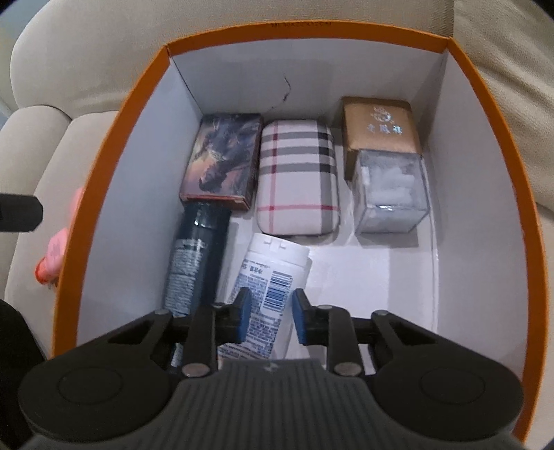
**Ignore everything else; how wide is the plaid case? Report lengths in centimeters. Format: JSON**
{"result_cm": 6.2}

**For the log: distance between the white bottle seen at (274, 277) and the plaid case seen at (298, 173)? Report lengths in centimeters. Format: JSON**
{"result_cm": 8.8}

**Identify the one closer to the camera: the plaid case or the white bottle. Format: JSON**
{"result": "white bottle"}

